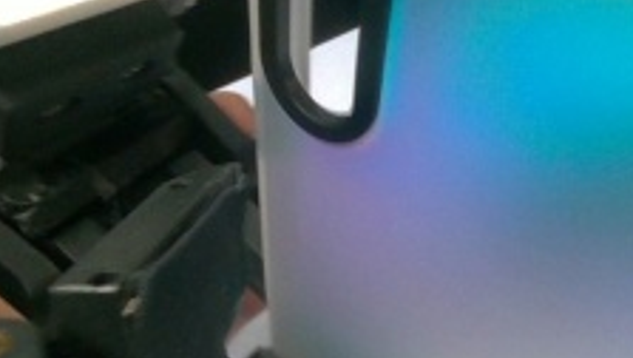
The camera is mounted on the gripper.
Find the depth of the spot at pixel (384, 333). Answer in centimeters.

12.4 centimeters

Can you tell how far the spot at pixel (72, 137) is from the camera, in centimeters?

16.1 centimeters

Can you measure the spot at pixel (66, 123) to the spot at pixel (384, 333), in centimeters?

8.8 centimeters

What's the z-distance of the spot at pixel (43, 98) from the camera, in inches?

5.3 inches

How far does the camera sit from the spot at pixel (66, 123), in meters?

0.153 meters

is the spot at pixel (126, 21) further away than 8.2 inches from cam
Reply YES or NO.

NO

